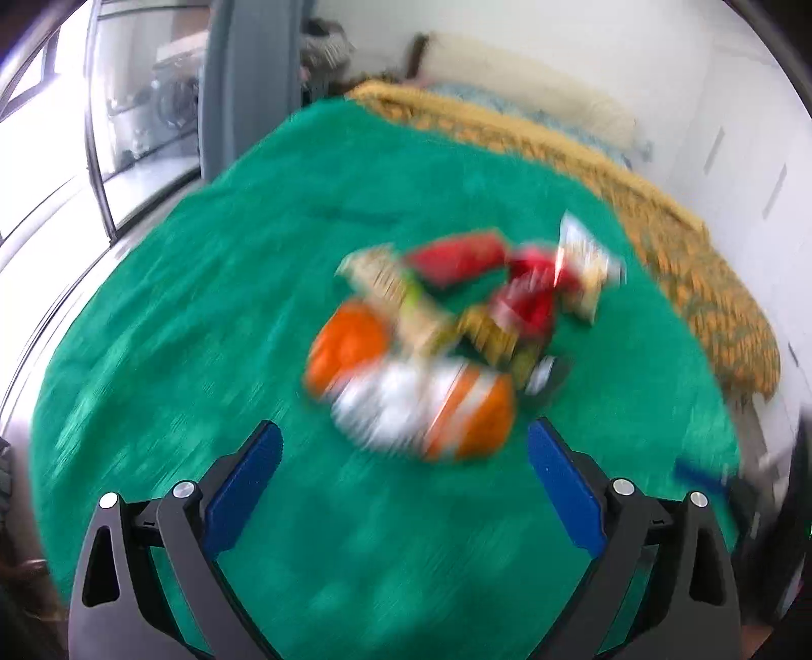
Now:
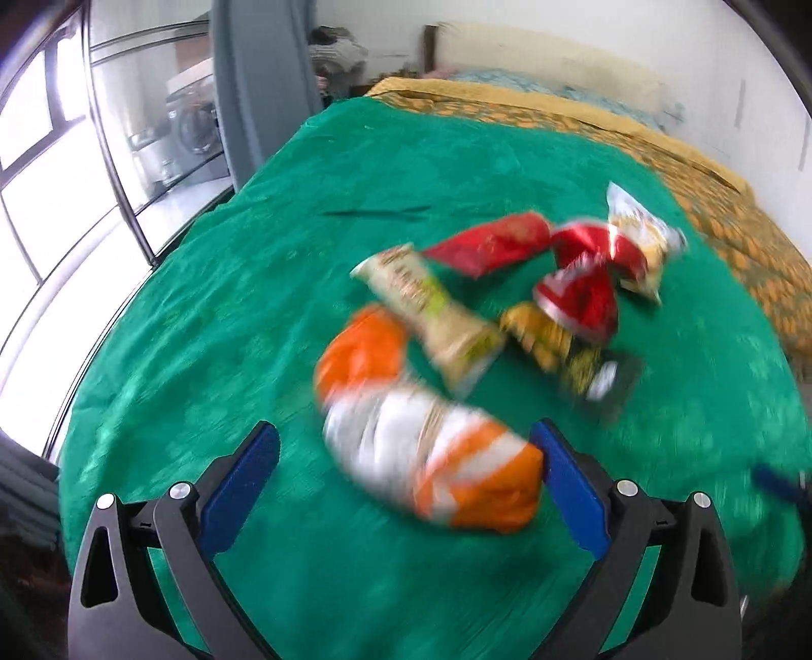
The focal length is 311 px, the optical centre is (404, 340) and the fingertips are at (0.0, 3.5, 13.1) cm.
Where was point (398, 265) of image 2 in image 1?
[384, 264]
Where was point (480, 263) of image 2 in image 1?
[445, 273]
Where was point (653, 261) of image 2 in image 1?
[593, 286]
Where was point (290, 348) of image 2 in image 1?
[280, 328]
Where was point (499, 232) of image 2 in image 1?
[463, 246]
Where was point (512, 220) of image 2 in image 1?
[475, 236]
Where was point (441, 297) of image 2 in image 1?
[417, 296]
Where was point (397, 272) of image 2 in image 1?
[383, 270]
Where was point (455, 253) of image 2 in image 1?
[425, 261]
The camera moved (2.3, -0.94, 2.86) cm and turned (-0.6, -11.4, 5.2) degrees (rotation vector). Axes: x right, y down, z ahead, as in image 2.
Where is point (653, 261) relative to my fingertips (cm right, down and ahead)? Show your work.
Same point in image 1: (593, 286)
Lens distortion: too large to triangulate
Depth by eye ≈ 17.0 cm
Right of the camera ≈ 18.5 cm
Down from the camera ≈ -5.8 cm
From the fingertips = (right, down, depth) − fingertips = (18.5, -5.8, 17.0) − (0.0, 3.5, 13.1) = (18.5, -9.3, 3.9) cm
Between the fingers? no
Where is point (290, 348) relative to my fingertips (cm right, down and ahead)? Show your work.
Same point in image 1: (280, 328)
Lens distortion: small
With the camera's turn undone = (280, 328) rotated by (0.6, 11.4, -5.2) degrees = (346, 333)
Shift in x = 346 − 290 = 56 px
Pixels from centre = 346 − 404 = -58 px
Depth = (focal length × move right − pixels from centre × move ahead) / shift = (311 × 2.3 − (-58) × 2.86) / 56 = (715.3 − (-165.88)) / 56 = 881.18 / 56 = 15.7 cm
Right of the camera ≈ -6.0 cm
Down from the camera ≈ 0.4 cm
From the fingertips = (right, down, depth) − fingertips = (-6.0, 0.4, 15.7) − (0.0, 3.5, 13.1) = (-6.0, -3.1, 2.6) cm
Between the fingers? no
